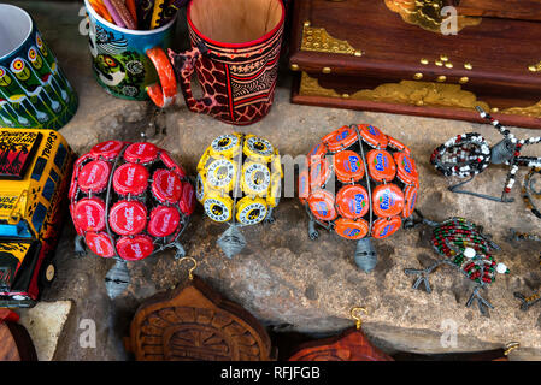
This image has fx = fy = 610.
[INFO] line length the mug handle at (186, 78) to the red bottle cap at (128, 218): 14 centimeters.
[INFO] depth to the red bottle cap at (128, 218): 47 centimeters.
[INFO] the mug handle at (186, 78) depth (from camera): 53 centimeters.
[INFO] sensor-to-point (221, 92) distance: 55 centimeters.
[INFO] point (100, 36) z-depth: 54 centimeters.
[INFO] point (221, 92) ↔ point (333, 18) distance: 13 centimeters.
